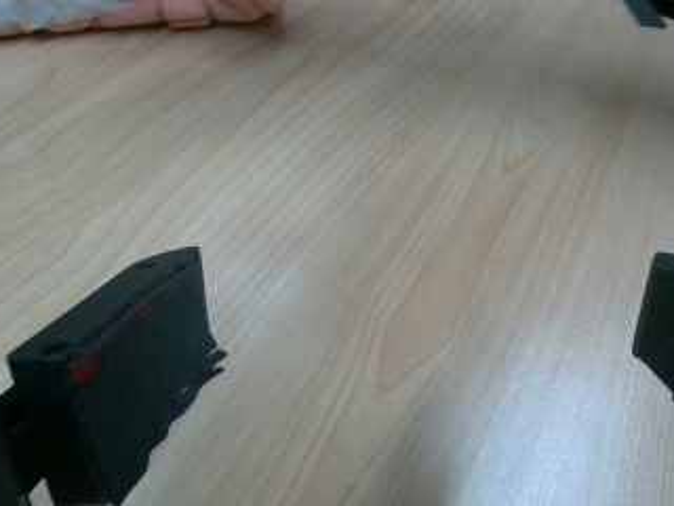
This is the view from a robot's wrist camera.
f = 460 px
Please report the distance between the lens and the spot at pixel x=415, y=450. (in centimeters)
14.2 centimeters
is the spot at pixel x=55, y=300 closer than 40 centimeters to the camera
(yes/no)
Yes
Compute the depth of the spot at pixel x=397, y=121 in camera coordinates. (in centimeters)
23.6 centimeters
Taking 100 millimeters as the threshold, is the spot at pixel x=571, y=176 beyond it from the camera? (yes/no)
Yes
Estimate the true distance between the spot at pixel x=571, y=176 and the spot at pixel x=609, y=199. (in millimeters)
21 millimeters
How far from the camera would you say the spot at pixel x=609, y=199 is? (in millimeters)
212 millimeters
